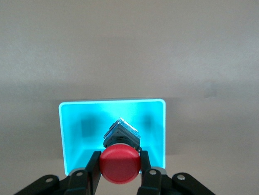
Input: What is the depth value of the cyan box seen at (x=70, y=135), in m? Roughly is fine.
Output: From the viewpoint of this photo, the cyan box seen at (x=70, y=135) is 0.24m away.
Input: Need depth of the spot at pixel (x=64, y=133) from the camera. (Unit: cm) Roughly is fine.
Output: The spot at pixel (x=64, y=133) appears at a camera distance of 22cm.
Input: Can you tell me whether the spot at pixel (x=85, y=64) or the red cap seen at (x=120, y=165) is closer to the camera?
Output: From the camera's viewpoint, the closer of the spot at pixel (x=85, y=64) and the red cap seen at (x=120, y=165) is the red cap seen at (x=120, y=165).
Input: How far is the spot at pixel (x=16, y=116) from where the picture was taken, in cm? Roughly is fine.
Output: From the lens, the spot at pixel (x=16, y=116) is about 28cm away.
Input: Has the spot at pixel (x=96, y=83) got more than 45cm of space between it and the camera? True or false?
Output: false
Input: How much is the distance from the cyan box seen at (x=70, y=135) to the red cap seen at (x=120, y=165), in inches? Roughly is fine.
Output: The real-world distance between the cyan box seen at (x=70, y=135) and the red cap seen at (x=120, y=165) is approximately 5in.
